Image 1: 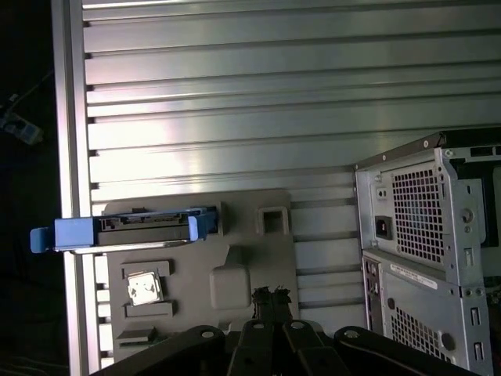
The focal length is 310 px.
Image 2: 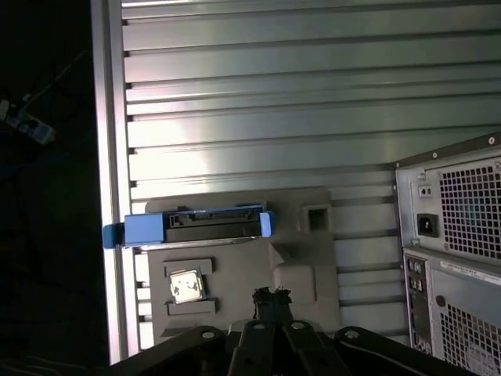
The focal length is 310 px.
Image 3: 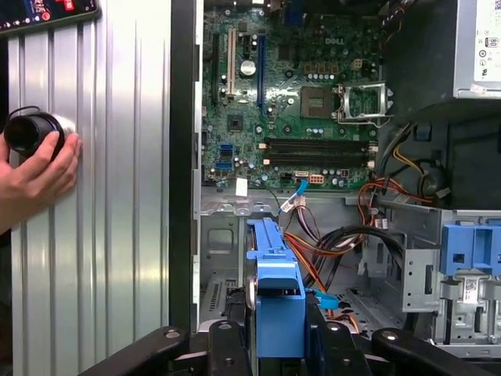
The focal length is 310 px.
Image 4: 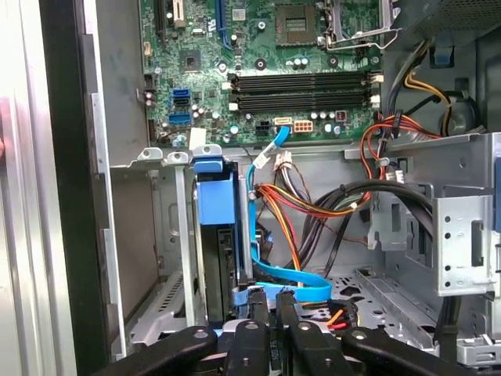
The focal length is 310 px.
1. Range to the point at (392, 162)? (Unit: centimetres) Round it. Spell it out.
thirty centimetres
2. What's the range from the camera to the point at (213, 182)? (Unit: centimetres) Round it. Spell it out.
nineteen centimetres
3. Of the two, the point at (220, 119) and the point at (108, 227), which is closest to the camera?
the point at (108, 227)
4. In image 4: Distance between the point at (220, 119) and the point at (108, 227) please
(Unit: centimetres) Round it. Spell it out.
eighteen centimetres
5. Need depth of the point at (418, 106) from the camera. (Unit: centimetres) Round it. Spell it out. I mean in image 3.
thirty-five centimetres
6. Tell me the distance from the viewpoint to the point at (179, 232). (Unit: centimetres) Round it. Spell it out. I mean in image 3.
twenty-seven centimetres
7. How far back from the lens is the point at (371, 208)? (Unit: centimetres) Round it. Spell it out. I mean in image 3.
forty-one centimetres
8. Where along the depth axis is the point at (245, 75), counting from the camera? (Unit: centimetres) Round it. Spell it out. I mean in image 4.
thirty-two centimetres
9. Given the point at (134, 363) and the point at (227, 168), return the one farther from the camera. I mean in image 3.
the point at (227, 168)
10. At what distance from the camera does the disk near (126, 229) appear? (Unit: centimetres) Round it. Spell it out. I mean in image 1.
twenty-one centimetres
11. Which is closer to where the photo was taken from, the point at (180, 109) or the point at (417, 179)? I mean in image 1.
the point at (417, 179)
